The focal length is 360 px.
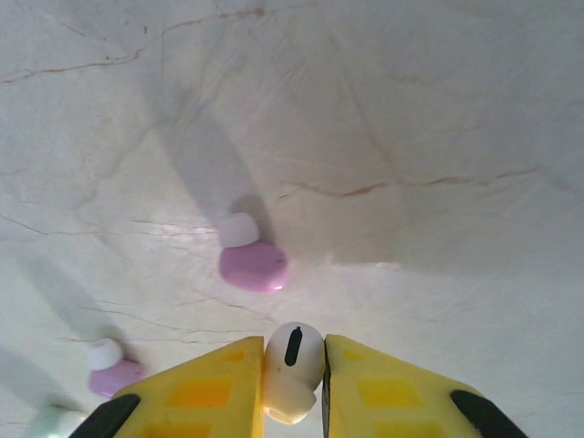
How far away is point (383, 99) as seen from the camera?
93 mm

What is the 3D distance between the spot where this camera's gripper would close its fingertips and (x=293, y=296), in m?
0.03

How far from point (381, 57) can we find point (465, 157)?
0.04 meters

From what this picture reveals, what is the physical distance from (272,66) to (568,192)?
0.09 m

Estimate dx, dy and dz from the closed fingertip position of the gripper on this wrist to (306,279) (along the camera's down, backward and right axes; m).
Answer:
(-0.015, -0.026, 0.005)

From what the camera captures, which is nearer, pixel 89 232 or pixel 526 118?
pixel 526 118

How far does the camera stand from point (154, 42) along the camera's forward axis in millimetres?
95

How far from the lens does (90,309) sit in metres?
0.14

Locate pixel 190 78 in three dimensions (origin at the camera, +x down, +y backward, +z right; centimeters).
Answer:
(-3.9, -9.8, -2.7)

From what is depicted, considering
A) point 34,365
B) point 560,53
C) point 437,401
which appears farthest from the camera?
point 34,365

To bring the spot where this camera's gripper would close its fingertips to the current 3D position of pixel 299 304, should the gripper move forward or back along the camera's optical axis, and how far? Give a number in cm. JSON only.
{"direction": "forward", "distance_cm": 3.0}

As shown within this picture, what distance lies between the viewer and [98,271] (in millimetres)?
131

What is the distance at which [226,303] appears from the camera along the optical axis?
128 millimetres

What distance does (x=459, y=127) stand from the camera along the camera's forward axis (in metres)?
0.09

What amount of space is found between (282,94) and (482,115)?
0.05 m

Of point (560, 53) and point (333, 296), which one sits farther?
point (333, 296)

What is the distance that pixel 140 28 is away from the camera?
0.310 ft

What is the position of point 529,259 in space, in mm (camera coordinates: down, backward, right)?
(12, -105, 71)

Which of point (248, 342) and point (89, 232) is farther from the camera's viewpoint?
point (89, 232)

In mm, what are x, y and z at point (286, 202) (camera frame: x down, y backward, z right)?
(-5, -109, 0)

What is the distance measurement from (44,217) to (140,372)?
70 mm

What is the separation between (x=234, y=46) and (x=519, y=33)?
0.07 m

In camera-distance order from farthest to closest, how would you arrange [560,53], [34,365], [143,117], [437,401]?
1. [34,365]
2. [143,117]
3. [560,53]
4. [437,401]

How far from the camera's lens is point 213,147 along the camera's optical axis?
0.10 meters

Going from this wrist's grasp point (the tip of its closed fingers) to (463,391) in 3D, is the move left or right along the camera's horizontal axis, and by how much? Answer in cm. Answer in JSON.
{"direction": "right", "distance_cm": 2.9}

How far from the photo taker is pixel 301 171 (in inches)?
4.10
